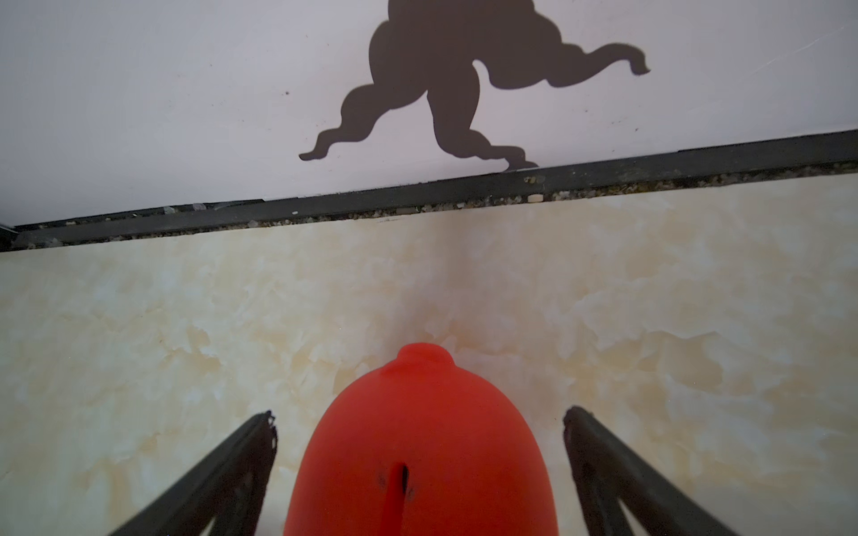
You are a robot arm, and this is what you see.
Q: how far are the fingertips from the red pig seen at column 419, row 430? 0.002 metres
